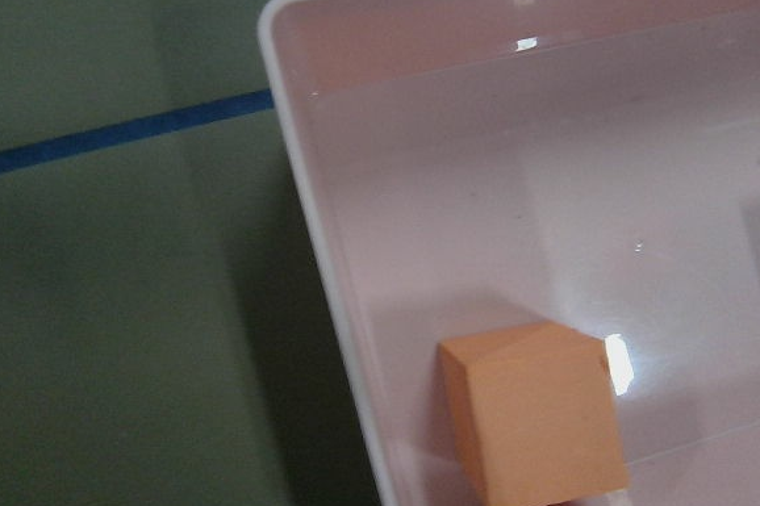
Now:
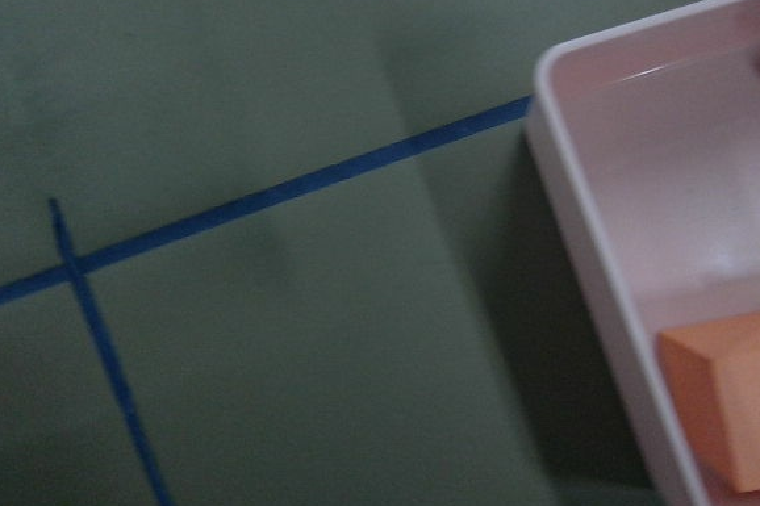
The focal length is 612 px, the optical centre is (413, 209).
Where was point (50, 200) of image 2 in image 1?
out of view
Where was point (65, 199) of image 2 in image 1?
out of view
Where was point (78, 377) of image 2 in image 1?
out of view
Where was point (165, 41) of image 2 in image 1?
out of view
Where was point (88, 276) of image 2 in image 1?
out of view
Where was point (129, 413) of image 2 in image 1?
out of view
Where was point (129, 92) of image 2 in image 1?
out of view
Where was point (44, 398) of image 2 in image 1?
out of view
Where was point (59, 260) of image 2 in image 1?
out of view
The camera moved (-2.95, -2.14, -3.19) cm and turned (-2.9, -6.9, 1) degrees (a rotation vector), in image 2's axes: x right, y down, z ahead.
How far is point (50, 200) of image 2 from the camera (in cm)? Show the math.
Match in image 1: out of view, so can't triangulate
Depth by eye ~ 33.7 cm
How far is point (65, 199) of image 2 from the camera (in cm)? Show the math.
Match in image 1: out of view, so can't triangulate
Depth by eye ~ 33.7 cm
